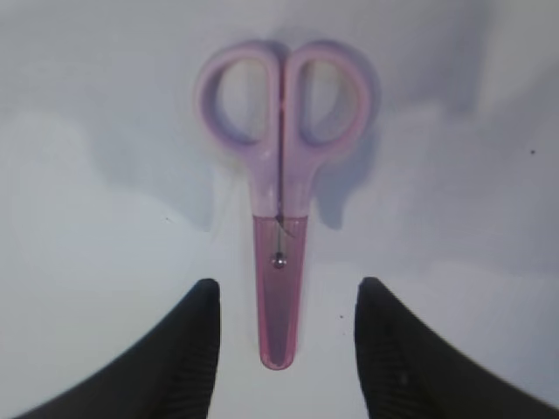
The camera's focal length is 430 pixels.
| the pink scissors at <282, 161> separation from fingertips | 2 inches |
